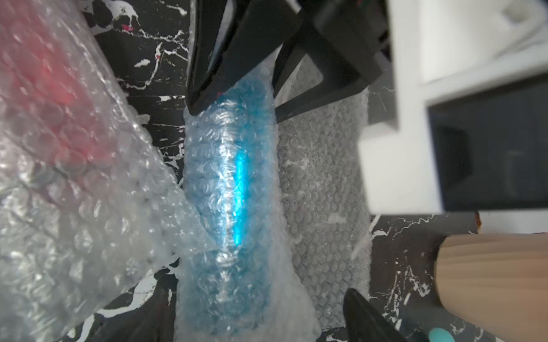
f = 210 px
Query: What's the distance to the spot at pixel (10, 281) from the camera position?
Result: 6.7 cm
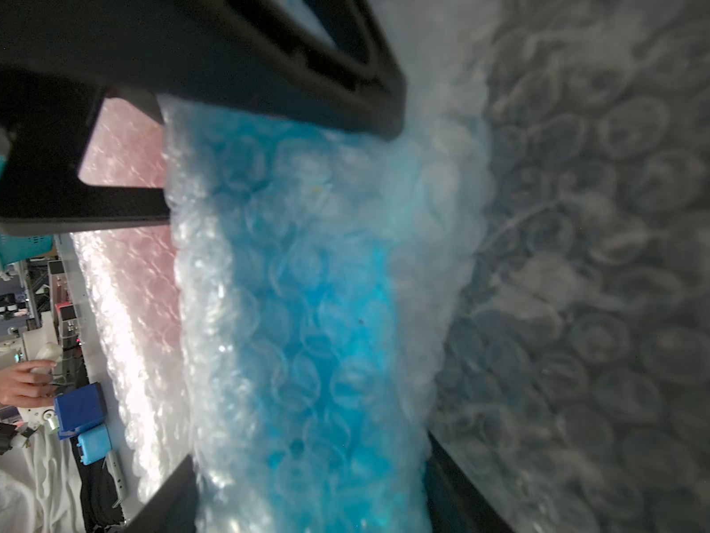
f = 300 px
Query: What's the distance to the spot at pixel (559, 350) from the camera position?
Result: 7.8 cm
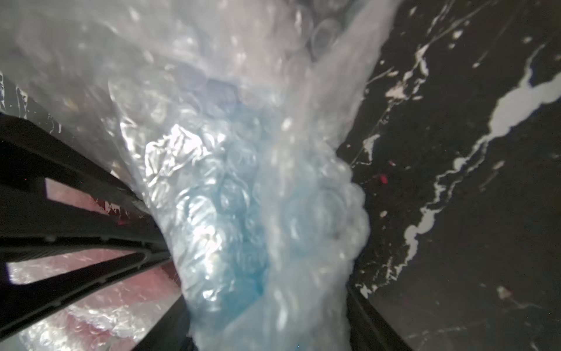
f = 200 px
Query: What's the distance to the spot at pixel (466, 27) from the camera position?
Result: 7.7 cm
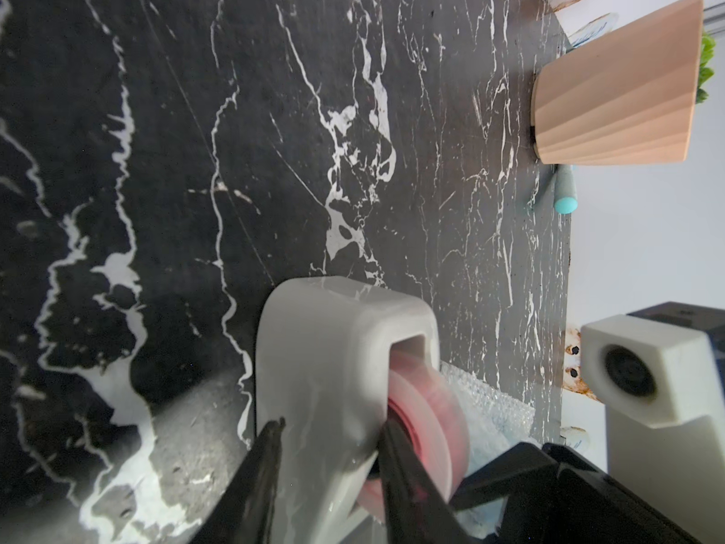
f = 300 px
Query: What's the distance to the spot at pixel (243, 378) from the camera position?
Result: 11.2 cm
